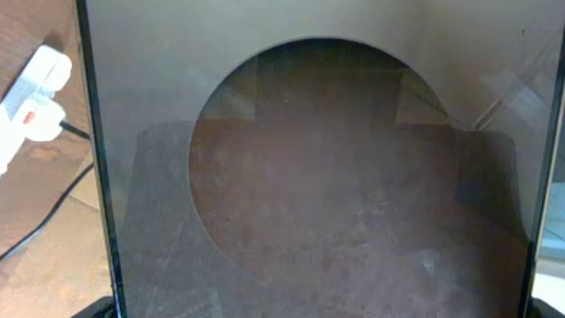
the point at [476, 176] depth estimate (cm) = 8.1
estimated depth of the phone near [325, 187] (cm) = 8.4
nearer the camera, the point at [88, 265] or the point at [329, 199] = point at [329, 199]
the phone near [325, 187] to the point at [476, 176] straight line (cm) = 2.7
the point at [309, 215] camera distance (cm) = 8.5
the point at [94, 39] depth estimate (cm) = 7.9
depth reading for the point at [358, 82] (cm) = 7.9
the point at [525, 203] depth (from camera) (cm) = 8.2
